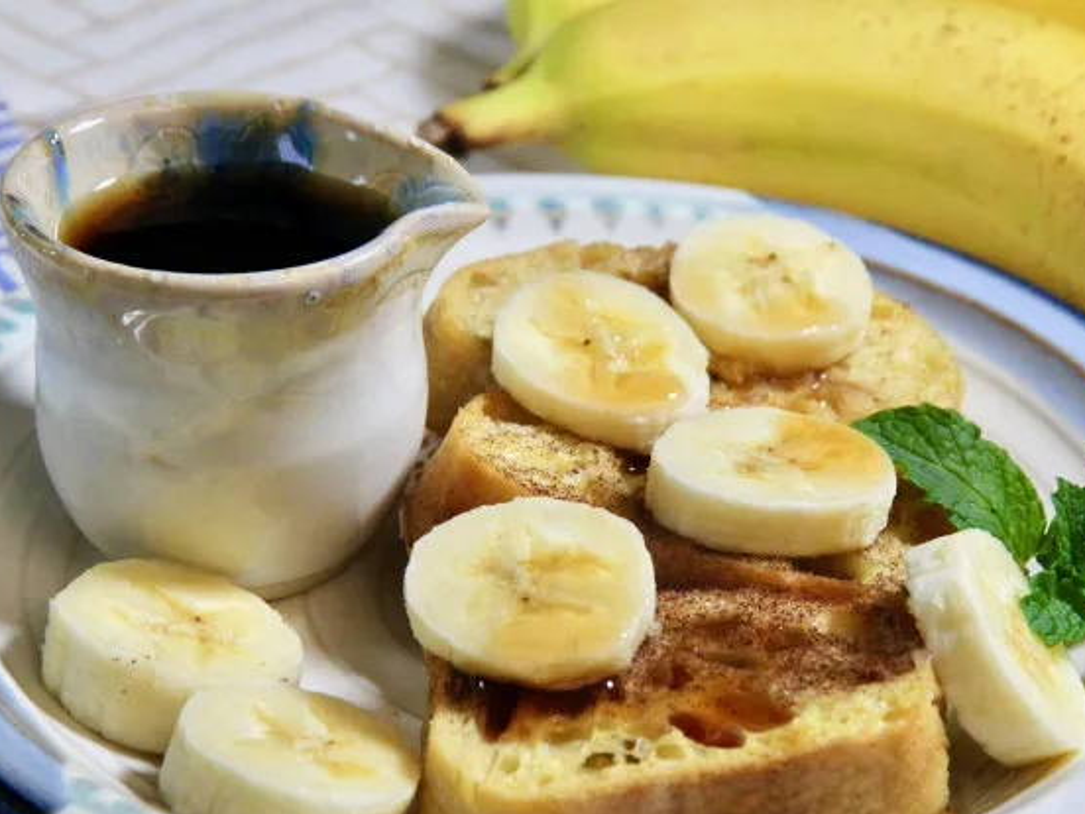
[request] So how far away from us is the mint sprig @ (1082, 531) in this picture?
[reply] 42.2cm.
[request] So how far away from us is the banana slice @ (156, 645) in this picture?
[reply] 38.7cm.
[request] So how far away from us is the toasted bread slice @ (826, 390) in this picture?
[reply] 45.5cm.
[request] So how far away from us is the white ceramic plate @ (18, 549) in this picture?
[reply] 42.4cm.
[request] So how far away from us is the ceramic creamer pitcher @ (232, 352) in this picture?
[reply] 39.6cm.
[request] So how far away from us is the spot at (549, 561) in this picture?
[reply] 39.0cm.
